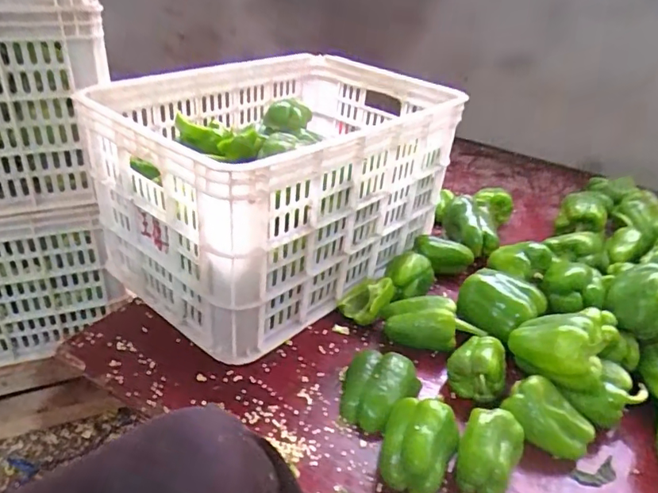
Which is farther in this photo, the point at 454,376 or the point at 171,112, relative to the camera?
the point at 171,112

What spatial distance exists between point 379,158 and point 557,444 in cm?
41.6

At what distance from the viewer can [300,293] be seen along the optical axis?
0.72m

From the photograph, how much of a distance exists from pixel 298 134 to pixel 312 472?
45.2 centimetres

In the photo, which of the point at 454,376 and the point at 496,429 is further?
the point at 454,376

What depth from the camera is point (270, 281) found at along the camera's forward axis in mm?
655

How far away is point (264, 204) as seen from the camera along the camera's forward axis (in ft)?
1.94

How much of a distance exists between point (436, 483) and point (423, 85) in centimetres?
59.7

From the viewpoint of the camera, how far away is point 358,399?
641 millimetres

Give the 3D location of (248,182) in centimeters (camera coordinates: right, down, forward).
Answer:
(-8.5, -6.8, 55.3)

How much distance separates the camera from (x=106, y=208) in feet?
2.52

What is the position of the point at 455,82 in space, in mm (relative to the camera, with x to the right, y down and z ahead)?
(229, -297, 935)

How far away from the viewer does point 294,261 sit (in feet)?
2.23

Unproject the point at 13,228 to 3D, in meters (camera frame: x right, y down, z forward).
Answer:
(-0.478, -0.027, 0.786)

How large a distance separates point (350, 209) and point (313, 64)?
35.4 centimetres

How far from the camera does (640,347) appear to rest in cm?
72.7

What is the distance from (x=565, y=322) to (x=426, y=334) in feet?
0.58

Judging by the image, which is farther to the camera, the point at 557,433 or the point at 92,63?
the point at 92,63

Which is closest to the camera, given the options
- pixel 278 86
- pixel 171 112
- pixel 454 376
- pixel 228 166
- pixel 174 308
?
pixel 228 166

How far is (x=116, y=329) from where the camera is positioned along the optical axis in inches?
28.60

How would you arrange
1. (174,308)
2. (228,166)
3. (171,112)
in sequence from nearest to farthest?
(228,166)
(174,308)
(171,112)

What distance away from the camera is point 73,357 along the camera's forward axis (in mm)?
682

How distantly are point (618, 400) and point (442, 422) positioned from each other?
0.23 m
